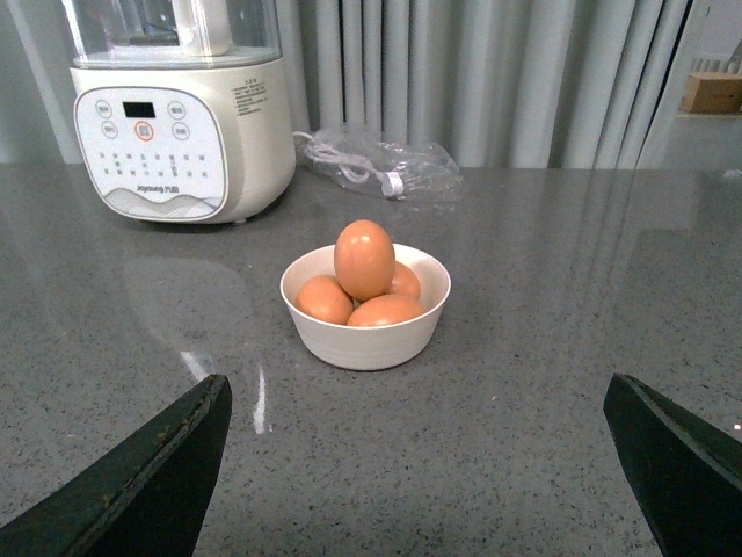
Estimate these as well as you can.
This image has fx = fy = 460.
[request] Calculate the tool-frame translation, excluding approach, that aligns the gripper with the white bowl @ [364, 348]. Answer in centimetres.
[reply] 1.4 cm left, 10.9 cm down
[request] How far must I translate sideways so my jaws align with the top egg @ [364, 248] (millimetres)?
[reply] 14 mm left
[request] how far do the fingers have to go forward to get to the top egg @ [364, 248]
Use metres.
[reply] about 0.197 m
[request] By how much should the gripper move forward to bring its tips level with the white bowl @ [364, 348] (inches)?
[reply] about 6.1 in
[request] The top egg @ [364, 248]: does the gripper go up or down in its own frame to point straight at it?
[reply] down
